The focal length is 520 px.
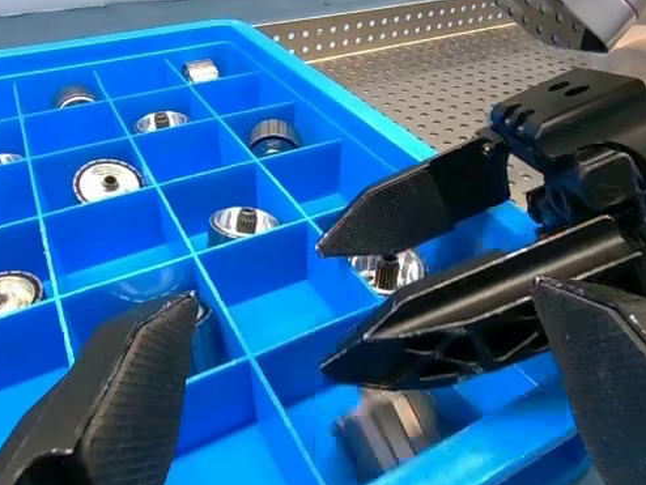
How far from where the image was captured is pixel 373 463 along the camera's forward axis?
0.165m

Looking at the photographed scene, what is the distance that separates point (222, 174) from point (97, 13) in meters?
0.415

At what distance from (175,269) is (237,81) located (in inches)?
7.20

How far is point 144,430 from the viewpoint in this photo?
0.076 m

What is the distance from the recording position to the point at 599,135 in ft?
0.432

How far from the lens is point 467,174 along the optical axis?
186mm

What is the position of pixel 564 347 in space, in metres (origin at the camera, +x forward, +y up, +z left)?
(0.099, -0.020, -0.045)

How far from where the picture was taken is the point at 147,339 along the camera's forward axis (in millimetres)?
79

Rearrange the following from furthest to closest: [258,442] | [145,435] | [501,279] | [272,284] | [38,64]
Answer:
[38,64] → [272,284] → [258,442] → [501,279] → [145,435]

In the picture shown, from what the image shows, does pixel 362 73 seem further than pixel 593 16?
Yes

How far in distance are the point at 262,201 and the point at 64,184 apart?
102 mm

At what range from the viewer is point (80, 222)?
231 millimetres

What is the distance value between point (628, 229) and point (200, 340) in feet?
0.475

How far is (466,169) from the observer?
0.185 metres

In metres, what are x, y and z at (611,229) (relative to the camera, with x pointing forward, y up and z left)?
(0.123, 0.003, -0.068)

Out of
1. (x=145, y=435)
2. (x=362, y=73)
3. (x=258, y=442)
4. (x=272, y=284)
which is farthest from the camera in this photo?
(x=362, y=73)

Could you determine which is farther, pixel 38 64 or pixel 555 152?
pixel 38 64

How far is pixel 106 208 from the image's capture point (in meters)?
0.235

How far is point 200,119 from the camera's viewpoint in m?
0.318

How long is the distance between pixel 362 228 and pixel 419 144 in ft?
0.214

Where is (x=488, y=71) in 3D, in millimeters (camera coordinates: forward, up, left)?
(504, 167, -161)

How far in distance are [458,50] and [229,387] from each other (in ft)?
1.569

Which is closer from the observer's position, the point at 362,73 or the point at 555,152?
the point at 555,152
